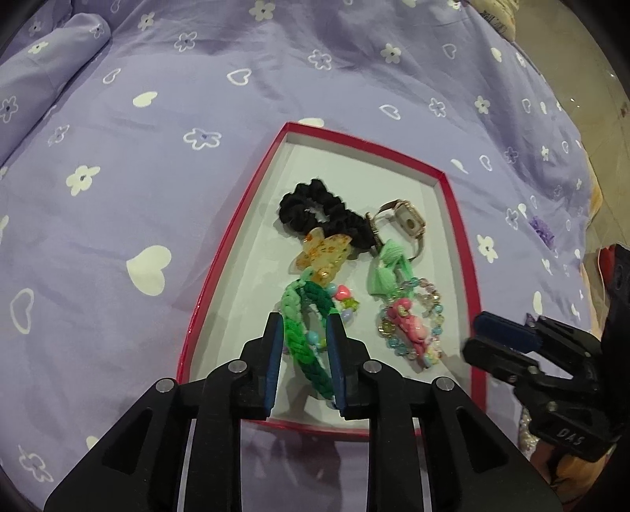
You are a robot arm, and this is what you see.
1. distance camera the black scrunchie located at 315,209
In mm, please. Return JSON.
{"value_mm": 209}
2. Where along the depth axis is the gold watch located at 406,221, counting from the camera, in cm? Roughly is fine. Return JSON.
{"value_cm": 22}
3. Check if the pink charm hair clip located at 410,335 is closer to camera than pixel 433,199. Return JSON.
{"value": true}
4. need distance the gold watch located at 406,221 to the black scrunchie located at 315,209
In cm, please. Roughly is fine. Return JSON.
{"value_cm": 9}
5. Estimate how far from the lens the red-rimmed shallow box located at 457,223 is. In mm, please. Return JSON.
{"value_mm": 224}
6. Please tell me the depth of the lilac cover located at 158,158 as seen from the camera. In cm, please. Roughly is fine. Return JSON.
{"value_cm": 20}
